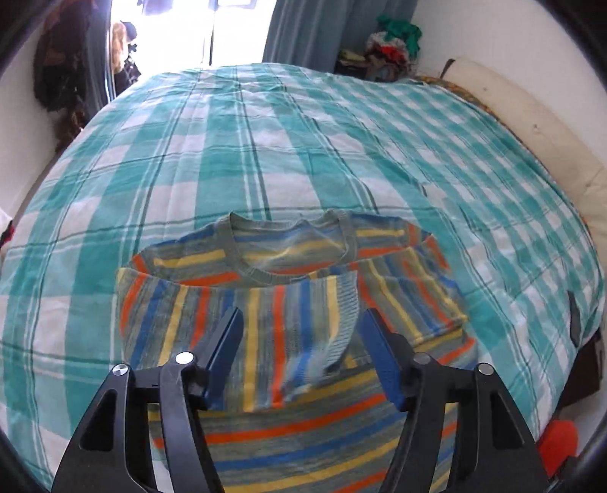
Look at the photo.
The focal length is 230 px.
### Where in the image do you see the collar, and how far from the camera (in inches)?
(288, 266), 9.9 in

